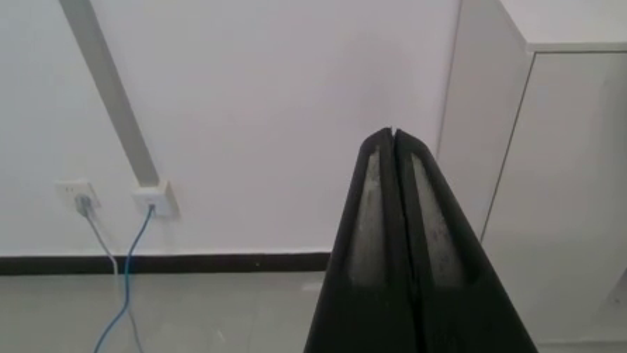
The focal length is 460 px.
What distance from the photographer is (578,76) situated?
0.433 m

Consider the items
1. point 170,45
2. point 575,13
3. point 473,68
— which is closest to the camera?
point 575,13

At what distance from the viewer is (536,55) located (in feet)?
1.367

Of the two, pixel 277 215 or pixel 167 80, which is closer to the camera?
pixel 167 80

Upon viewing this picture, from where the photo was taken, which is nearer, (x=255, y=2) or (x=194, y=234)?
(x=255, y=2)

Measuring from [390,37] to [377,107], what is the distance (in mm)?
136

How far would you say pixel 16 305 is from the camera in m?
1.153

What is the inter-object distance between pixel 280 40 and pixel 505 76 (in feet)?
1.219

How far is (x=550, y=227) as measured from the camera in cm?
60.1

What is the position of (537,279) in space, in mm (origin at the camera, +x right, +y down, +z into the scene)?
(353, 162, 696)

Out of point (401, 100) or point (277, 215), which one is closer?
point (401, 100)

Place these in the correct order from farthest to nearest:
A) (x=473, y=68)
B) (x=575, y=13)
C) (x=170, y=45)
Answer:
(x=170, y=45) → (x=473, y=68) → (x=575, y=13)

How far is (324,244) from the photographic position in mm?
1083

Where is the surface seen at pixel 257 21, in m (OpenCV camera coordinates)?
(-0.084, -0.237, 0.710)

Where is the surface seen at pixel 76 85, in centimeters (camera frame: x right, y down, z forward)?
(-39.7, -15.5, 80.7)

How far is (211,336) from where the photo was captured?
1065mm

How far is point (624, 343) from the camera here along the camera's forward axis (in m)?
0.938

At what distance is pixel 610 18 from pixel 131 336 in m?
1.093

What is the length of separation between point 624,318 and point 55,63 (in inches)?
45.16

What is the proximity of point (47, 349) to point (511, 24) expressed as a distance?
114.7 cm

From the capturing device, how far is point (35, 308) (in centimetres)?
114.5

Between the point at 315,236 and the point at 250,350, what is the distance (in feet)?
0.933

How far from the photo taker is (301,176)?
935 mm
